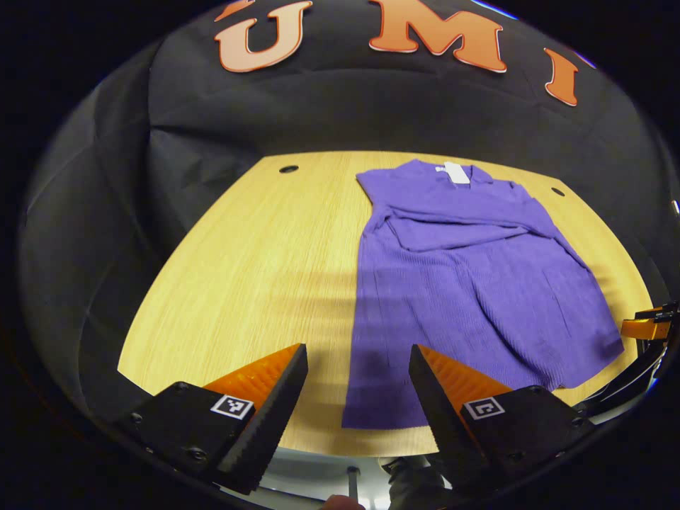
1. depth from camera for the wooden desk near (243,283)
0.306 m from the camera.
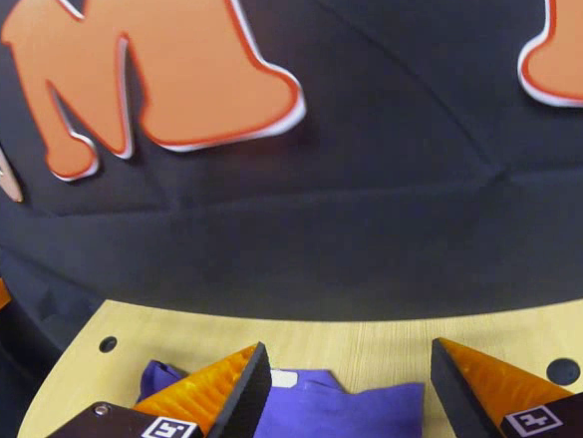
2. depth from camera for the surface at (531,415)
0.053 m from the camera.
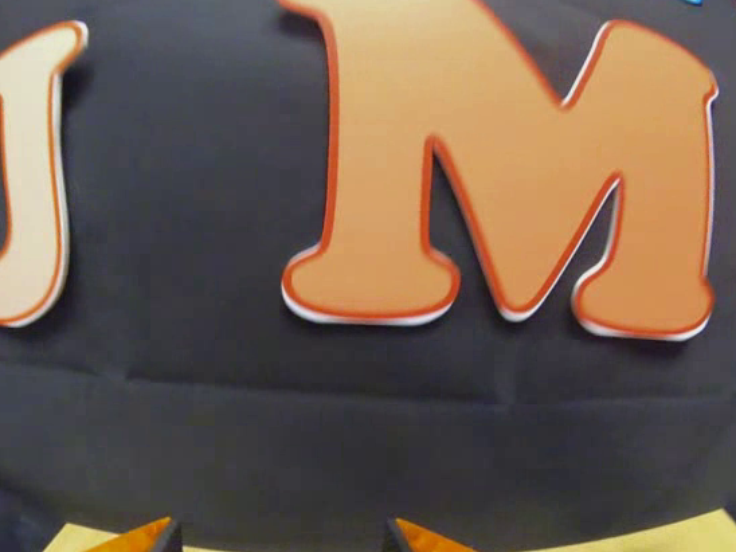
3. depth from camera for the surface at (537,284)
0.304 m from the camera.
